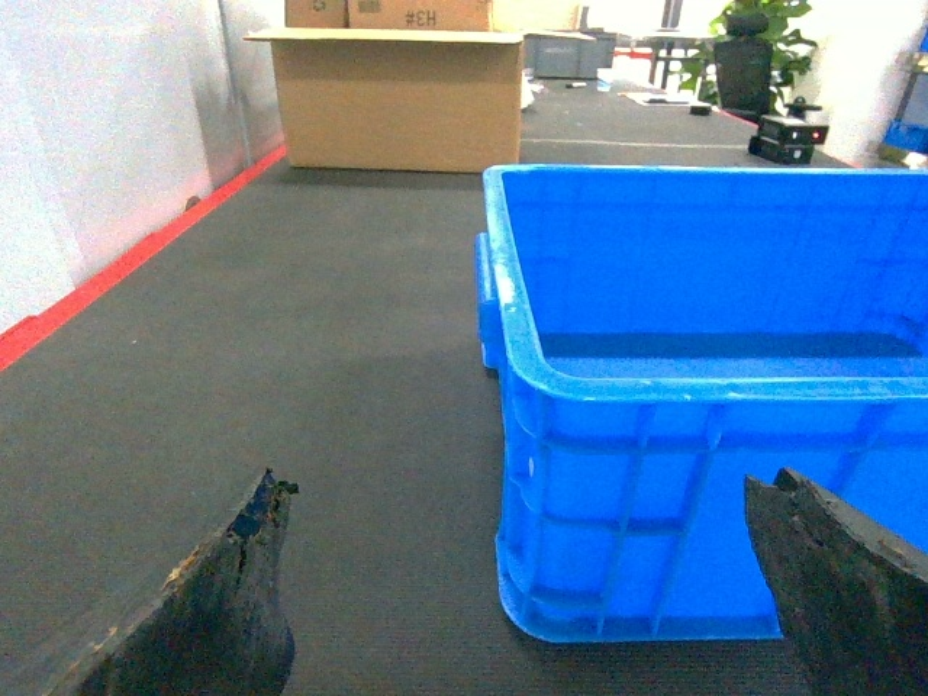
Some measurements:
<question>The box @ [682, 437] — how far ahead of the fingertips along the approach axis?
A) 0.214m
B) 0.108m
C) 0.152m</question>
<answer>B) 0.108m</answer>
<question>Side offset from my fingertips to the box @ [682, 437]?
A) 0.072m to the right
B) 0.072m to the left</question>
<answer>A) 0.072m to the right</answer>
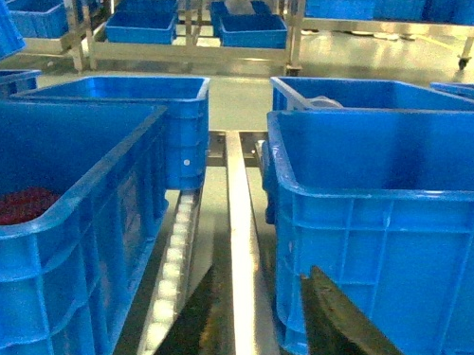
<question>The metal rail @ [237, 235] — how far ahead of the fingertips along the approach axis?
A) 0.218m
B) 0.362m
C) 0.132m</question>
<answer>B) 0.362m</answer>
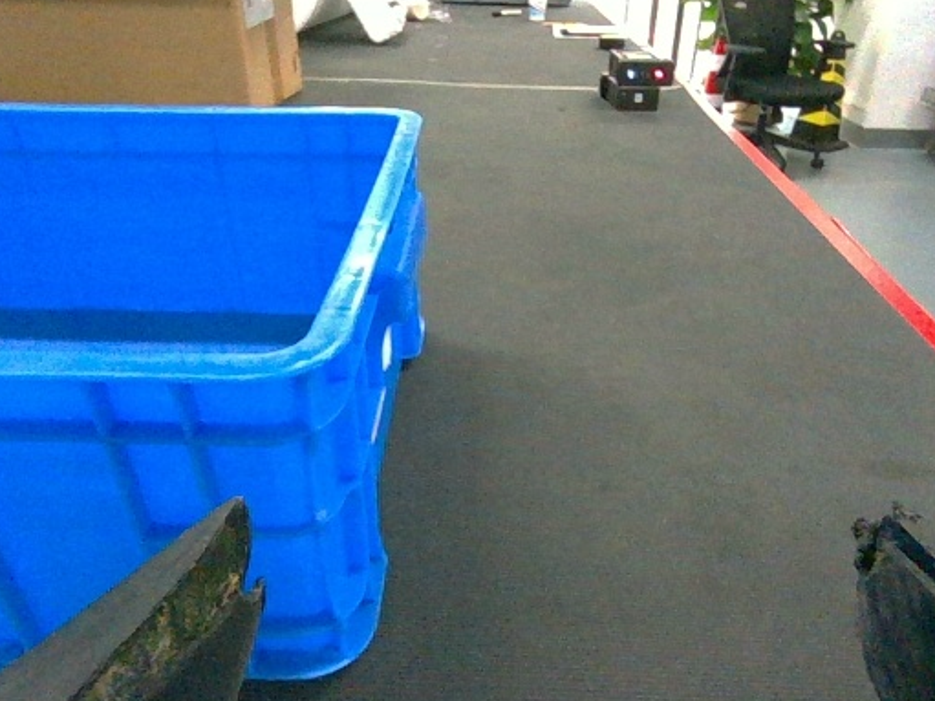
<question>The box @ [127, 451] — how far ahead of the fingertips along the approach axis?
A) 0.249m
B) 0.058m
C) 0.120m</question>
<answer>C) 0.120m</answer>
